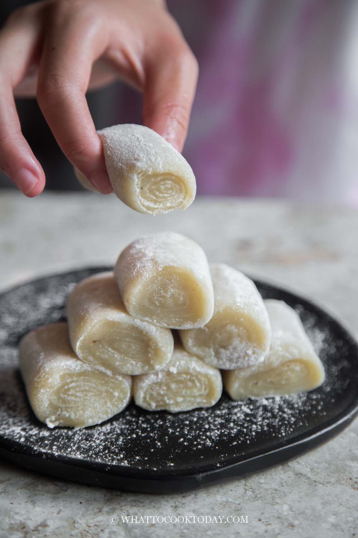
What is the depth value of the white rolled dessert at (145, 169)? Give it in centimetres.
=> 27.6 cm.
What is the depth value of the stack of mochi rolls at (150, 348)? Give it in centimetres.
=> 29.9 cm.
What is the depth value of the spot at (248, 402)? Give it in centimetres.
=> 31.6 cm.
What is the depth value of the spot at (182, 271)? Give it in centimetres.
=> 29.5 cm.
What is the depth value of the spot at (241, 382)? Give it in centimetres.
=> 31.5 cm.
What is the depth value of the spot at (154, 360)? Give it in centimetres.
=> 30.1 cm.
